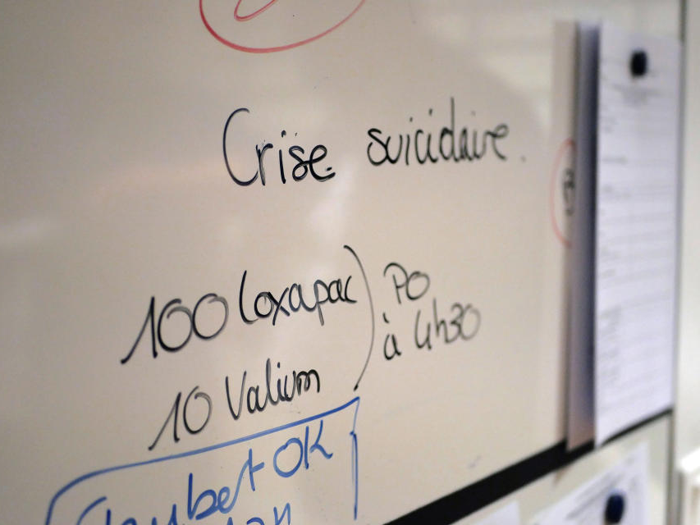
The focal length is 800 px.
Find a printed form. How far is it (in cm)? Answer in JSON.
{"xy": [636, 226], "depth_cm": 59.6}
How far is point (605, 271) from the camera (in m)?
0.567
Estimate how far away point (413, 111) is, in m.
0.449
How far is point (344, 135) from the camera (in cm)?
42.2
